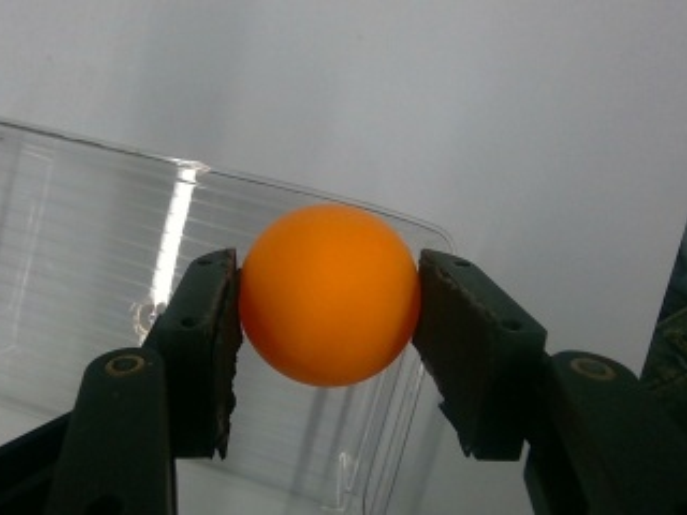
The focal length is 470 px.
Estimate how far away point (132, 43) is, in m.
0.253
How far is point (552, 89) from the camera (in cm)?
22.7
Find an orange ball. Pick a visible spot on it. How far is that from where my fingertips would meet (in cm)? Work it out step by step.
Where the fingertips would meet: pixel (327, 288), depth ≈ 11.4 cm
Orange ball: pixel (329, 284), depth ≈ 8.0 cm
Ahead = object depth - fingertip depth = 8.0 - 11.4 = -3.4 cm
Right of the fingertips ≈ -0.2 cm
Down from the fingertips ≈ -0.3 cm
Total distance = √(ahead² + right² + down²) = √((-3.4)² + (-0.2)² + (-0.3)²) = 3.4 cm
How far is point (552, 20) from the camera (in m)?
0.225
